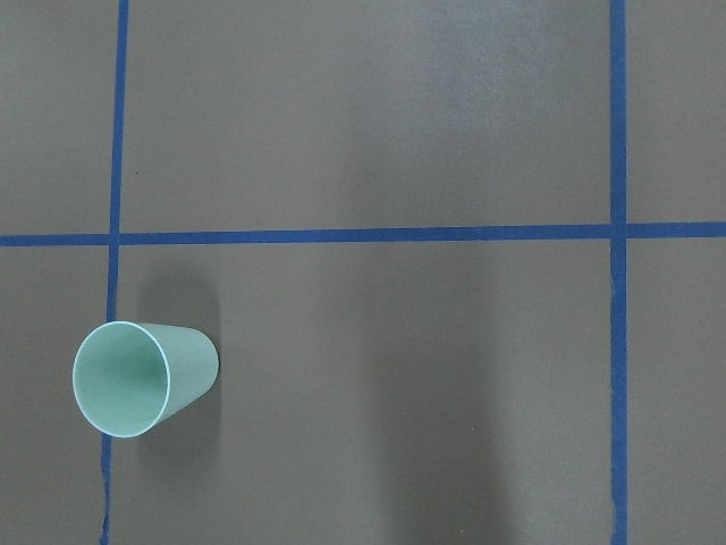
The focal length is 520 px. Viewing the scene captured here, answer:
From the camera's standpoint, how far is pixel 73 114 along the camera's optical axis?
470 millimetres

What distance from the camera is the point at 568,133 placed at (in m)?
0.371

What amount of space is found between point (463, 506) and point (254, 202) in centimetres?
28.2

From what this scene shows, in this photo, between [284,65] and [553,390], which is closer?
[553,390]

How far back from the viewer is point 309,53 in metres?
0.419

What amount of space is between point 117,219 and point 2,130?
0.507ft

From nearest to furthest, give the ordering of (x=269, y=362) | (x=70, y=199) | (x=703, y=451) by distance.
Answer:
(x=703, y=451) < (x=269, y=362) < (x=70, y=199)

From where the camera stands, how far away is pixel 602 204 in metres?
0.365

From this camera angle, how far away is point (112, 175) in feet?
1.504

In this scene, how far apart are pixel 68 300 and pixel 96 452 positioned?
0.443 ft

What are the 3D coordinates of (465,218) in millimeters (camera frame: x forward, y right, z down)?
(387, 76, -38)

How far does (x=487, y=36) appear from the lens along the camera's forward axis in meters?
0.387

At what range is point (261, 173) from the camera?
0.426 metres

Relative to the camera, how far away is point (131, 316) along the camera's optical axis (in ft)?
1.474

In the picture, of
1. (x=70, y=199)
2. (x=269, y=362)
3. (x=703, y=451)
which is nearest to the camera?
(x=703, y=451)

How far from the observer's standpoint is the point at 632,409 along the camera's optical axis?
1.167ft

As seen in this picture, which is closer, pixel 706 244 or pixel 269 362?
pixel 706 244

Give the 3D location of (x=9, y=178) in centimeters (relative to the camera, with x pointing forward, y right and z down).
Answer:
(48.4, -32.8, -8.5)

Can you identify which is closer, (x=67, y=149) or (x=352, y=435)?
(x=352, y=435)

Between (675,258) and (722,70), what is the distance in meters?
0.130

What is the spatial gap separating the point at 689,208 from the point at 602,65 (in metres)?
0.116

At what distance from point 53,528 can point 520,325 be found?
0.437 m

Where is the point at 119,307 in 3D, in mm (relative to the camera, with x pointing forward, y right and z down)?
(452, -210, 32)
